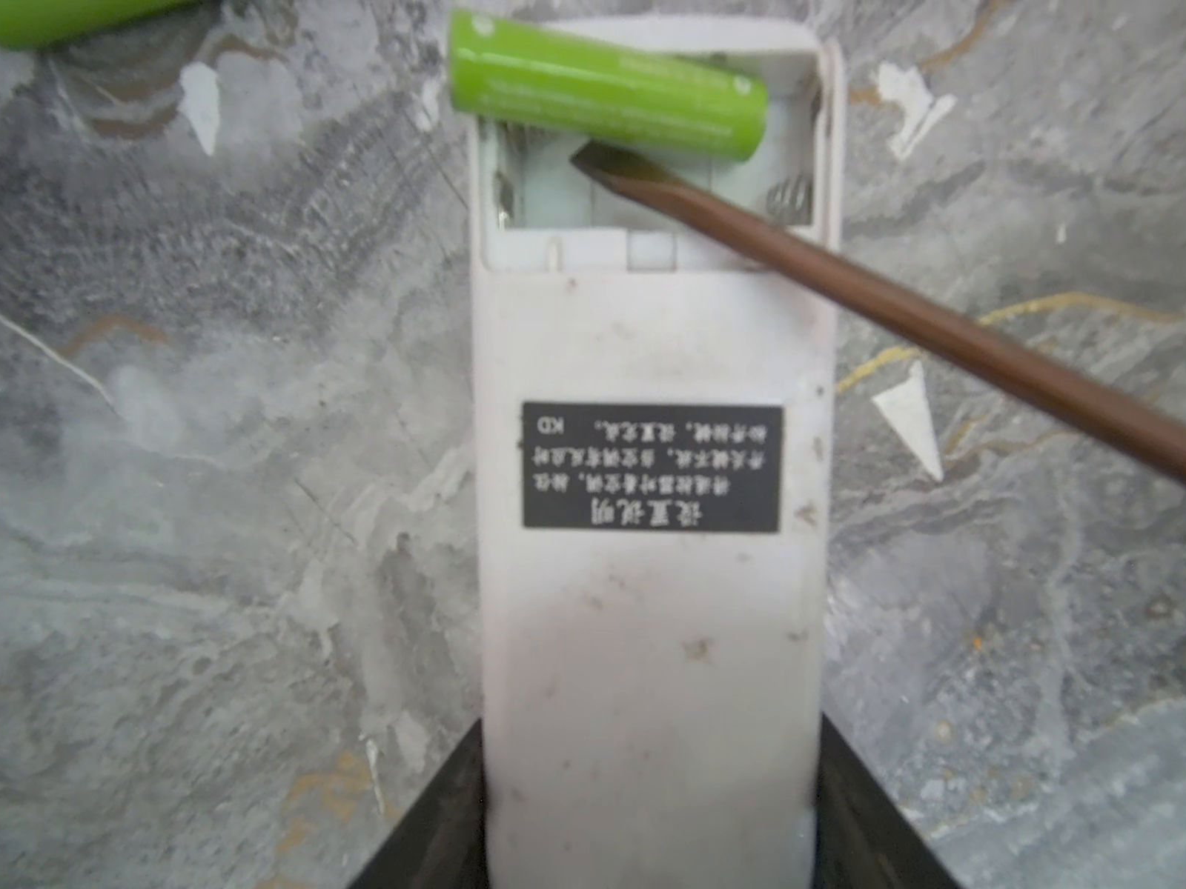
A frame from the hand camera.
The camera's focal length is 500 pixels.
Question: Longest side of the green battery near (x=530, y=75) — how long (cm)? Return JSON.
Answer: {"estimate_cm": 4}

